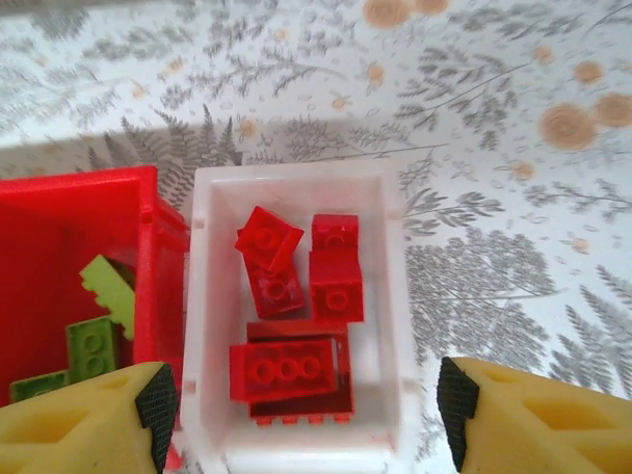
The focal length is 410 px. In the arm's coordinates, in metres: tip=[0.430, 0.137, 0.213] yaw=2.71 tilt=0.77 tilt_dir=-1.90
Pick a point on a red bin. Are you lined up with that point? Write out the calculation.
Red bin: pixel (60, 183)
Where the gripper would land, going straight down: (331, 367)
Gap right in the image ≈ -0.162 m
Gap up in the image ≈ 0.109 m
Image right, in the arm's axes = (cos(yaw), sin(yaw)) = (cos(2.71), sin(2.71)) = (-0.908, 0.418)
Image up, in the arm's axes = (-sin(yaw), cos(yaw)) = (-0.418, -0.908)
Move = gap right × image right + gap up × image up = -0.162 × (-0.908, 0.418) + 0.109 × (-0.418, -0.908) = (0.102, -0.167) m
Goal = tip + move = (0.430, 0.137) + (0.102, -0.167) = (0.532, -0.030) m
Length of the move = √(0.102² + (-0.167)²) = 0.196 m
Lined up (within 0.02 m)? 0.196 ≥ 0.02, so no
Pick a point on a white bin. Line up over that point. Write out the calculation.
White bin: pixel (395, 287)
Where the gripper would land, going straight down: (331, 367)
Gap right in the image ≈ 0.037 m
Gap up in the image ≈ 0.040 m
Image right, in the arm's axes = (cos(yaw), sin(yaw)) = (cos(2.71), sin(2.71)) = (-0.908, 0.418)
Image up, in the arm's axes = (-sin(yaw), cos(yaw)) = (-0.418, -0.908)
Move = gap right × image right + gap up × image up = 0.037 × (-0.908, 0.418) + 0.040 × (-0.418, -0.908) = (-0.050, -0.021) m
Goal = tip + move = (0.430, 0.137) + (-0.050, -0.021) = (0.380, 0.116) m
Length of the move = √((-0.050)² + (-0.021)²) = 0.054 m
Already lined up (within 0.02 m)? 0.054 ≥ 0.02, so no
